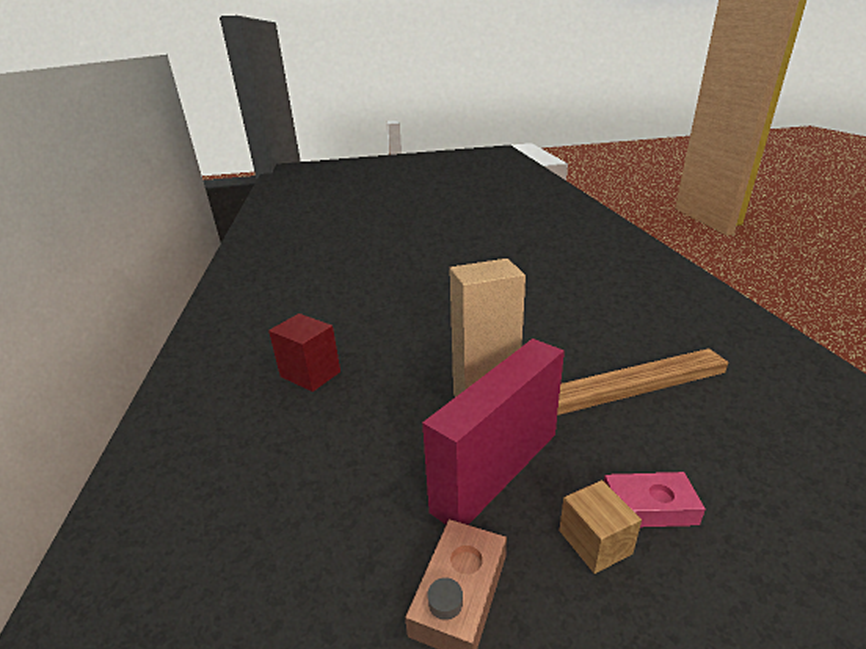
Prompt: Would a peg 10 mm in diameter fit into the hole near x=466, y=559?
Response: yes

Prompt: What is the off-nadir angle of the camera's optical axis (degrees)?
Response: roughly 60 degrees

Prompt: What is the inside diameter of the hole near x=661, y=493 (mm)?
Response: roughly 18 mm

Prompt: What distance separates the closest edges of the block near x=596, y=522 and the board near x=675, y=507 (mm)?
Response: roughly 5 mm

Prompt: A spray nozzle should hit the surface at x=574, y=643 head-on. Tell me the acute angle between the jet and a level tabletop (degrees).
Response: roughly 90 degrees

